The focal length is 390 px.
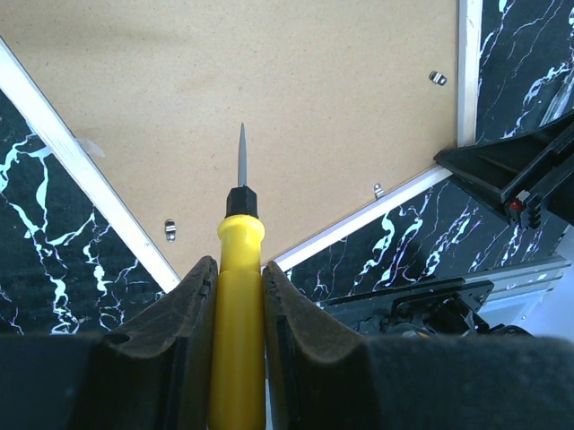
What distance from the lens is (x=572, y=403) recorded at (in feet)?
0.11

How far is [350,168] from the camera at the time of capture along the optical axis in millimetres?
366

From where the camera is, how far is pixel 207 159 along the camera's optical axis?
294mm

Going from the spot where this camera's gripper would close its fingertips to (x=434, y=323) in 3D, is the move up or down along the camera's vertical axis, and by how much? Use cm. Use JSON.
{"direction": "down", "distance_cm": 14.2}

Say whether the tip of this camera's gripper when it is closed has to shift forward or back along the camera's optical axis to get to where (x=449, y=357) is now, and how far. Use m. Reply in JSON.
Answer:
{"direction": "back", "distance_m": 0.114}

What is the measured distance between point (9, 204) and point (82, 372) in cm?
28.6

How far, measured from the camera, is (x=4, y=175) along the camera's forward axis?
0.793 feet

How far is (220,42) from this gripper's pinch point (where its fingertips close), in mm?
172

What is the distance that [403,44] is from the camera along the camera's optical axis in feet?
1.04

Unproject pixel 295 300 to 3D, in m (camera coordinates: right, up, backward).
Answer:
(0.002, -0.022, -0.101)

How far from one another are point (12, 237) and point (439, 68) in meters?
0.37

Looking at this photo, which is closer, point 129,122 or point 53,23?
point 53,23

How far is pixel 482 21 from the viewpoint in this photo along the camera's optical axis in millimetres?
356

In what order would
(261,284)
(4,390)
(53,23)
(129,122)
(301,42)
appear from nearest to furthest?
1. (4,390)
2. (261,284)
3. (53,23)
4. (129,122)
5. (301,42)

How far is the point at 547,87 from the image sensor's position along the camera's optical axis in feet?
1.46

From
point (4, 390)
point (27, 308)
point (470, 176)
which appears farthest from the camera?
point (470, 176)

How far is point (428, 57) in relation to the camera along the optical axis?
337 millimetres

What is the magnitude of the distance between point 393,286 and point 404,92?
0.907 feet

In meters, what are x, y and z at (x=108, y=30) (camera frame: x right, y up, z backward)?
(-0.106, 0.110, -0.220)

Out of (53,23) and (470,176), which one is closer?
(53,23)

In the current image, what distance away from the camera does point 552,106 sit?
46.1cm

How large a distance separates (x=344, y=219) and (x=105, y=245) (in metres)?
0.23

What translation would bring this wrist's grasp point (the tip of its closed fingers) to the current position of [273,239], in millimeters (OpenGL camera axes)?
(6, -4, -222)

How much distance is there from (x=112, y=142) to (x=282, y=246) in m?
0.19

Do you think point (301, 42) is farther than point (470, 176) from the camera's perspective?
No

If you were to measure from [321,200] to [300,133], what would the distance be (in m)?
0.08

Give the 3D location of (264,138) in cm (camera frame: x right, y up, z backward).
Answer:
(-1.9, 6.0, -30.6)
